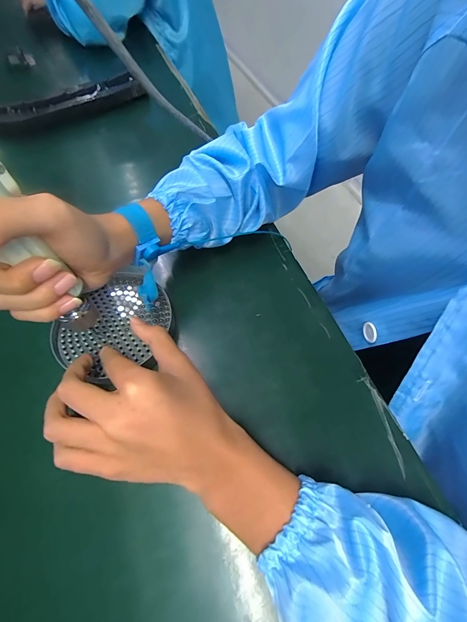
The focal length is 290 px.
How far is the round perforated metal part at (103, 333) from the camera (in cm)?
28.4
